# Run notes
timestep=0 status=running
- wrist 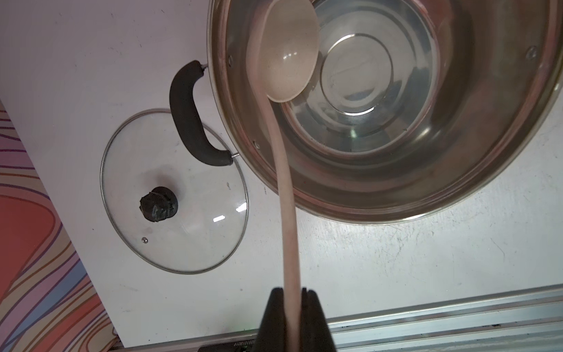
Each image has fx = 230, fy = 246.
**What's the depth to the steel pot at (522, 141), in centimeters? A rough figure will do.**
About 17 cm.

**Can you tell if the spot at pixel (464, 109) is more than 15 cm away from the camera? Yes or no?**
Yes.

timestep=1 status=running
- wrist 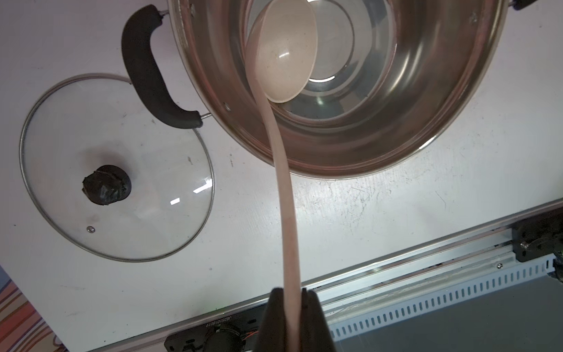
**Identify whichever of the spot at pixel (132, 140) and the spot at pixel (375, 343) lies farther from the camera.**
The spot at pixel (375, 343).

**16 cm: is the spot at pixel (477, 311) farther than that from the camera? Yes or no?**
Yes.

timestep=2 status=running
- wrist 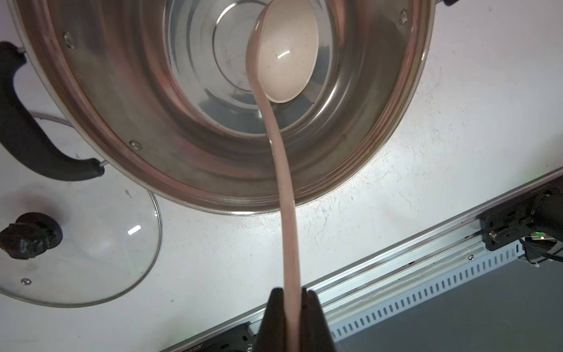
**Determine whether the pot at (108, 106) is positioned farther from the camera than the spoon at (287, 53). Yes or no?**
No.

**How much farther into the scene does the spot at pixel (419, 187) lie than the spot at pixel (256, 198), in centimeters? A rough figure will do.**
About 13 cm.

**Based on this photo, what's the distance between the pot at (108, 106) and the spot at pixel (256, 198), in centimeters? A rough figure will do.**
About 13 cm.

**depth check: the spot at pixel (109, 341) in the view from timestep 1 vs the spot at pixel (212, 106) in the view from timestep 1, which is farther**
The spot at pixel (109, 341) in the view from timestep 1.

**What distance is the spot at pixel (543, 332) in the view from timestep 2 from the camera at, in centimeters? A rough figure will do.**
About 45 cm.

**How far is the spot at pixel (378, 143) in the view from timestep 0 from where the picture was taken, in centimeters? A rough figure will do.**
About 29 cm.

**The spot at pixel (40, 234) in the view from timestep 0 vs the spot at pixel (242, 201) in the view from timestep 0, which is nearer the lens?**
The spot at pixel (242, 201) in the view from timestep 0.

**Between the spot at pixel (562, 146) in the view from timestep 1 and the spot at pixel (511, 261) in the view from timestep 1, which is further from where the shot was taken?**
The spot at pixel (511, 261) in the view from timestep 1.

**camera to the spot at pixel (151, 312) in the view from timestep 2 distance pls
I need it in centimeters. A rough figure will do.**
About 37 cm.

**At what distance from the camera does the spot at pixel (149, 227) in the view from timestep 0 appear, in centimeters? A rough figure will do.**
About 40 cm.

